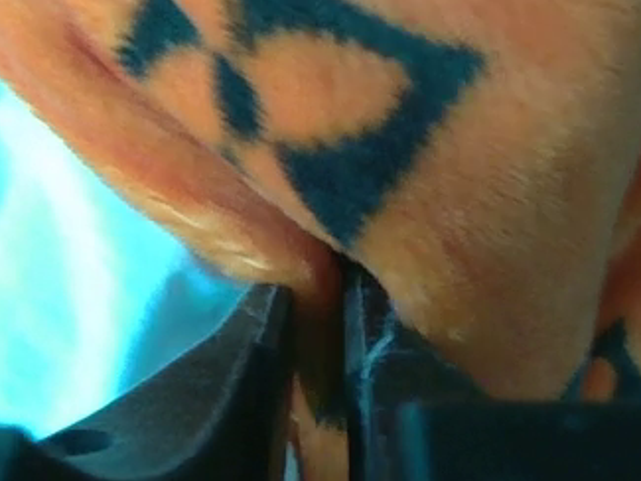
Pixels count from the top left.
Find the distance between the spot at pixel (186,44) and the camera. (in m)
0.126
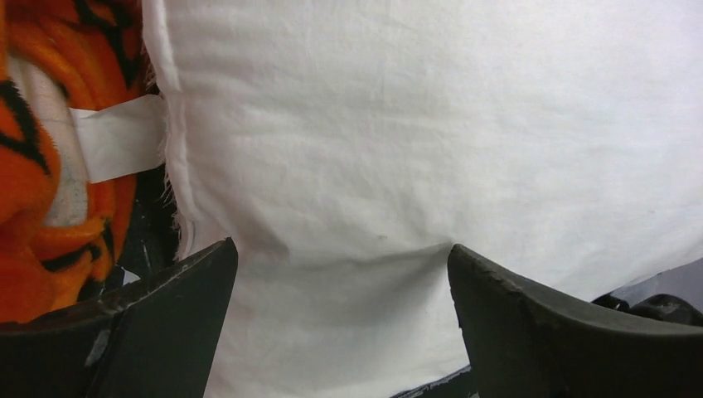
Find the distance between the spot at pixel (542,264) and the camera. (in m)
0.162
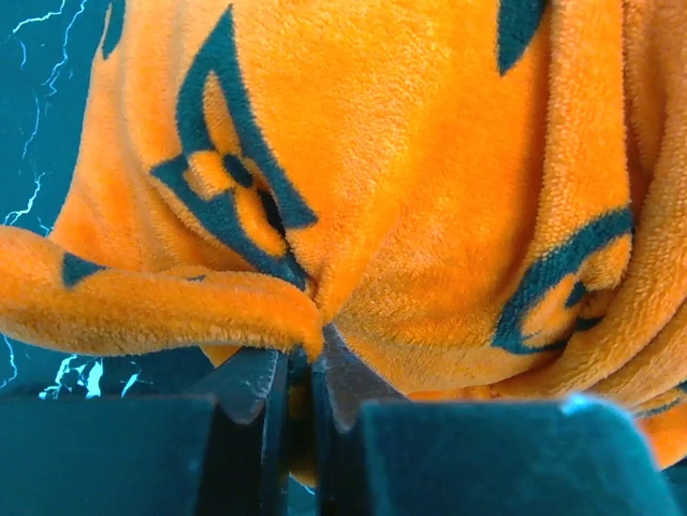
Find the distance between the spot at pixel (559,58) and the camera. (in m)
0.114
